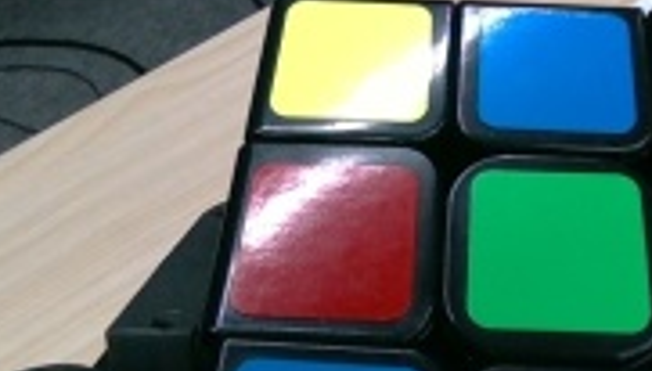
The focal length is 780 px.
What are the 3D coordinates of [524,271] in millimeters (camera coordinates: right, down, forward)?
(18, 8, 69)

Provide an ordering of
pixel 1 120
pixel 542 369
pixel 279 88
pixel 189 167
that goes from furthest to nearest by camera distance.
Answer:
pixel 1 120
pixel 189 167
pixel 279 88
pixel 542 369

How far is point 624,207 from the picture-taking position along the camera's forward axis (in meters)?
0.071

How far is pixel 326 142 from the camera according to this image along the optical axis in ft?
0.262

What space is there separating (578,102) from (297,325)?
0.037 meters

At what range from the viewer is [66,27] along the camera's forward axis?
56.57 inches

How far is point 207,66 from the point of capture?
395 millimetres

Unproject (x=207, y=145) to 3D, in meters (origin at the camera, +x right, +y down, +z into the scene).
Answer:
(-0.051, -0.017, 0.362)

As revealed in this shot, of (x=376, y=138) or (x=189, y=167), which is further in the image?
(x=189, y=167)

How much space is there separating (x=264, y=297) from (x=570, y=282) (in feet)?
0.089

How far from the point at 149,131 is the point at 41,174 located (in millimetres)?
49

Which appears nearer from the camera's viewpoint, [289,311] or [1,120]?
[289,311]

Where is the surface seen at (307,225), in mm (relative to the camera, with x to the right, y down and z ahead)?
(-1, 4, 74)

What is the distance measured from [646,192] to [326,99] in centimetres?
3.4

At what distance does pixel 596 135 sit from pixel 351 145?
0.081 ft

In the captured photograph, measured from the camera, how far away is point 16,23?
57.19 inches

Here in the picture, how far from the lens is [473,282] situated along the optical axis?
0.225 feet

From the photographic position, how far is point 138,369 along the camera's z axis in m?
0.075

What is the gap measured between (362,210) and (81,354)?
0.837 feet

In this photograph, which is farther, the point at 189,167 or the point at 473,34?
the point at 189,167

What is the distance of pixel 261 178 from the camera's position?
0.256 ft

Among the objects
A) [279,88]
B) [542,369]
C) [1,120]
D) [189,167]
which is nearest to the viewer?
[542,369]

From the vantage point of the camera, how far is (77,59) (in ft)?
4.531
